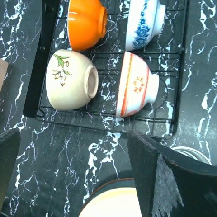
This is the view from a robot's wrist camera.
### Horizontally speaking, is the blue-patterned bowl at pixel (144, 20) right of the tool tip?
Yes

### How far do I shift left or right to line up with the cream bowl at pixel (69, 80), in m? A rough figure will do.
Left: 0.01m

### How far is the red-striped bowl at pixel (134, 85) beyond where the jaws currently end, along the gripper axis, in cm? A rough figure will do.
About 13cm

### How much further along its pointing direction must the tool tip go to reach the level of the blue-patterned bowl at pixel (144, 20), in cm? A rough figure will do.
About 22cm

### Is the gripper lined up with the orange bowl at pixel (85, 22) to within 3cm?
No

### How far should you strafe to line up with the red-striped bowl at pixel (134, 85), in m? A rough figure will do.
Right: 0.09m

